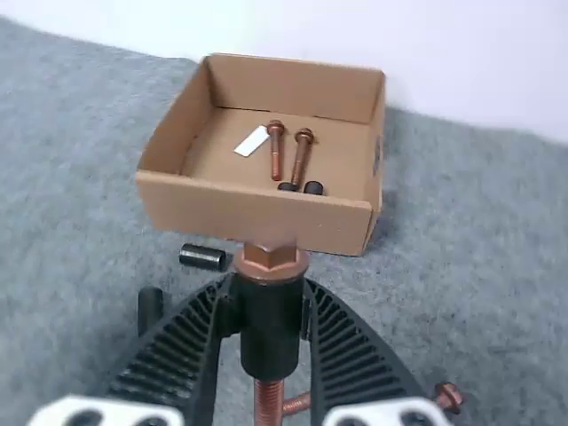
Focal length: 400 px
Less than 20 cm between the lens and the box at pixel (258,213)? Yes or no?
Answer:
No
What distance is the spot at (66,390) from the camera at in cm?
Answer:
That's 27.6 cm.
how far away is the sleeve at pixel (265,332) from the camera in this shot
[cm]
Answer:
It's roughly 12.1 cm from the lens.
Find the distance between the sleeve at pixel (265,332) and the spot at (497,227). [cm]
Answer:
31.0 cm or so.
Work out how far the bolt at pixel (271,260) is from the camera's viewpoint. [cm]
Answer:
11.4 cm.
